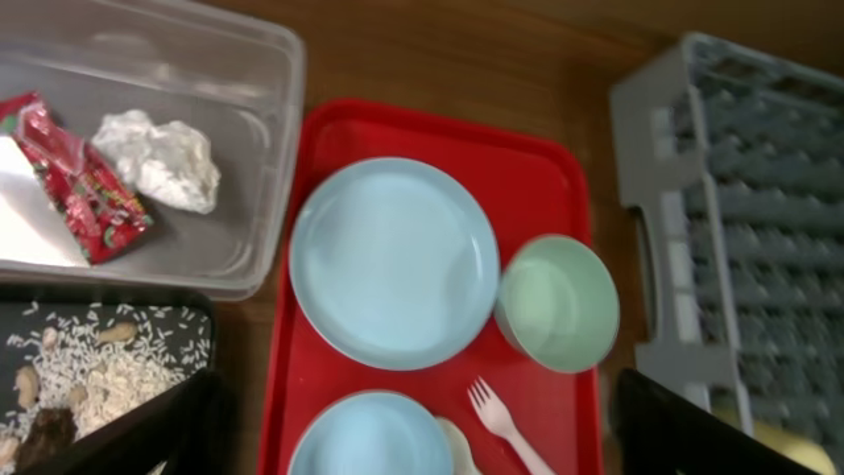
Compared with the fingertips, the pale blue plate at x=373, y=436 sits off to the side by 3.9 centimetres left.
Projected onto the approach axis, the distance from the fingertips to the pale blue plate at x=373, y=436 comes to 16.8 centimetres.
As shown by the wrist cam, the gripper reaches the pale blue plate at x=373, y=436 in aim by moving down.
